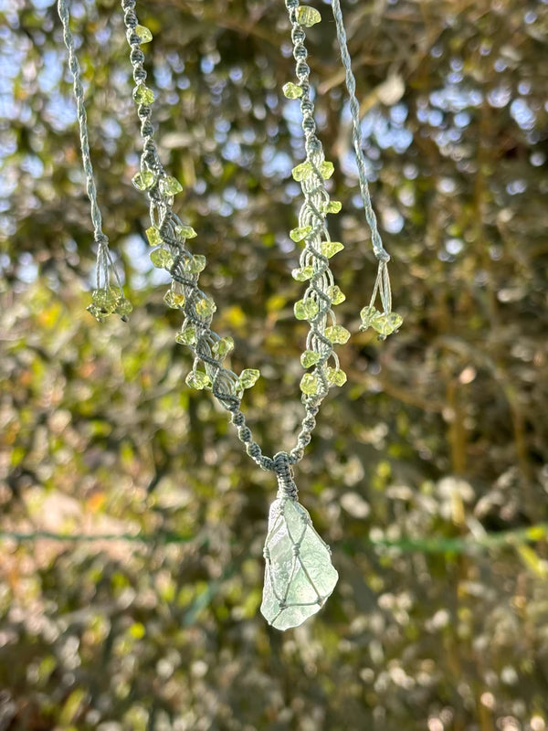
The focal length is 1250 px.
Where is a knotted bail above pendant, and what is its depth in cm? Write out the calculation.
Pixel: (284, 476)
Opposite edges: (279, 451), (289, 499)
Apparent size = √((289 - 279)² + (499 - 451)²) = 49 px
Actual size ≈ 1.2 cm
Distance from the camera = focal length × actual size / apparent size = 1250 × 1.2 / 49 = 30.6 cm
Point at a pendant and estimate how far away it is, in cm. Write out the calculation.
Pixel: (293, 563)
Opposite edges: (288, 464), (297, 625)
Apparent size = √((297 - 288)² + (625 - 464)²) = 161 px
Actual size ≈ 4.0 cm
Distance from the camera = focal length × actual size / apparent size = 1250 × 4.0 / 161 = 31.1 cm
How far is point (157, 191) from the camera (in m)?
0.305
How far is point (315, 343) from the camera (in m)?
0.323
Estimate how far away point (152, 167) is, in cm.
30.3
